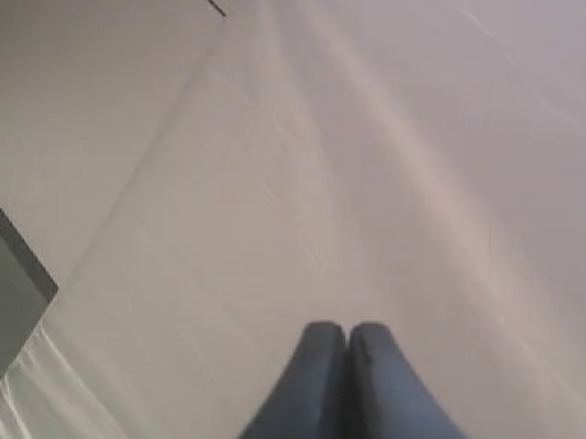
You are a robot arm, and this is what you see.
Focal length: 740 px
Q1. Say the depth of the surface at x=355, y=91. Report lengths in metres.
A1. 0.898 m.

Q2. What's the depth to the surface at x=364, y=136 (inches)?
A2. 35.1 in.

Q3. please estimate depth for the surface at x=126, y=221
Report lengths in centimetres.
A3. 110.1 cm.

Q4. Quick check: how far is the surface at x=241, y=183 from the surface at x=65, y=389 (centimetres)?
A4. 43.7 cm.

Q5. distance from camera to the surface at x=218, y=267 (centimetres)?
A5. 100.9 cm.

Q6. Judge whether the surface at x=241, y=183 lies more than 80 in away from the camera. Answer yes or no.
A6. No.

